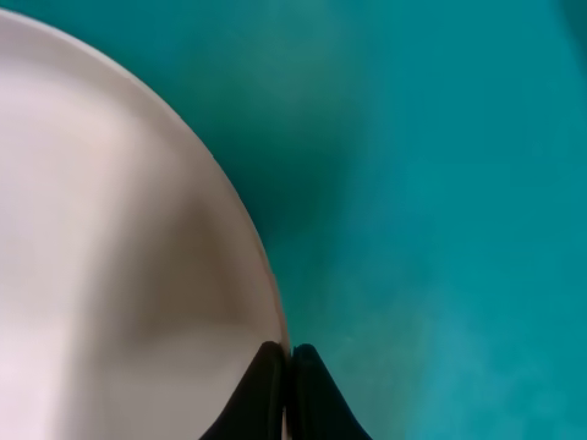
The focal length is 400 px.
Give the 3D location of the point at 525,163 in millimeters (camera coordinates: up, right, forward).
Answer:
(19, 79, 135)

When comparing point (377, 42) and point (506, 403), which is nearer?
point (377, 42)

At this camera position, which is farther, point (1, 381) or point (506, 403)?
point (506, 403)

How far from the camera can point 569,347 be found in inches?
5.80

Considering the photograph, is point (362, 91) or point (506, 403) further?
point (506, 403)

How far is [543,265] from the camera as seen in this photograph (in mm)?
142

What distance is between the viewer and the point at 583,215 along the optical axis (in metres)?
0.14

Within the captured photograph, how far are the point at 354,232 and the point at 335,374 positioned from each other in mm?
53

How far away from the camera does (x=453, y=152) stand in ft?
0.44

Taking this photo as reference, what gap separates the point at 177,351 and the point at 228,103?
80 millimetres

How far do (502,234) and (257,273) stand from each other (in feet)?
0.29

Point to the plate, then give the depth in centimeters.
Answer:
(56, 232), 11.9 centimeters

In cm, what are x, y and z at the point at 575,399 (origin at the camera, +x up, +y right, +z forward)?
(-6.8, 10.8, 15.1)

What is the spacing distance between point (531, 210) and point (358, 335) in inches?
2.93

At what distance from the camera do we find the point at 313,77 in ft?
0.42

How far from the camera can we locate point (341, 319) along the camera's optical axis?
0.14 meters

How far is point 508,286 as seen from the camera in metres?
0.14

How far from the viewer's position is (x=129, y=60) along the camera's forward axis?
0.12 m
